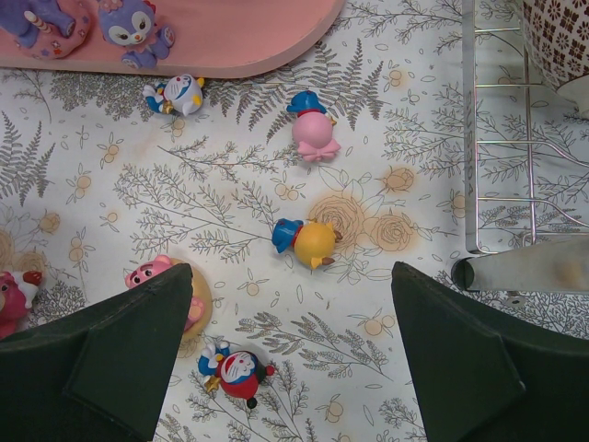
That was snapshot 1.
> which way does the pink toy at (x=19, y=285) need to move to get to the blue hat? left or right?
right
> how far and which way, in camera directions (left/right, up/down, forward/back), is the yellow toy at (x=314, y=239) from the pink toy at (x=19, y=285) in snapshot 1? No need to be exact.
0.22 m to the right; 0.04 m up; 0.03 m back
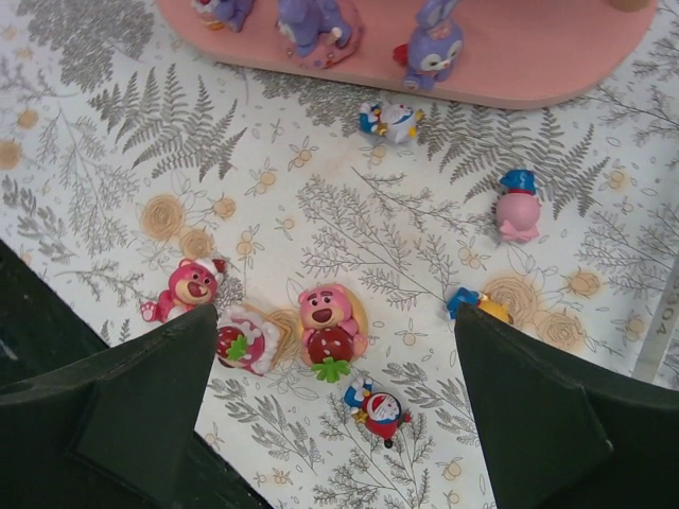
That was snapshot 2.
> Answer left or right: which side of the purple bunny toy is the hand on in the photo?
left
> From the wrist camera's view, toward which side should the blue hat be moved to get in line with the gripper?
left
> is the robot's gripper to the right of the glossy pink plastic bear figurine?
no
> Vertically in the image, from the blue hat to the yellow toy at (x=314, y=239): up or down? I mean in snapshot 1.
down
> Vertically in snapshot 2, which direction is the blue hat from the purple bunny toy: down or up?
down
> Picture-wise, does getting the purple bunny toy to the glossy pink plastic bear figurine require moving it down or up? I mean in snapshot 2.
down
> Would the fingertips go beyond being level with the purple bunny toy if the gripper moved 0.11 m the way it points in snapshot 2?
no
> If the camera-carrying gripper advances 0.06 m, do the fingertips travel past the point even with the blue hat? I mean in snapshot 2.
no
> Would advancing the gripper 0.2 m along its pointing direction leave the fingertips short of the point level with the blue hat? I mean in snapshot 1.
no
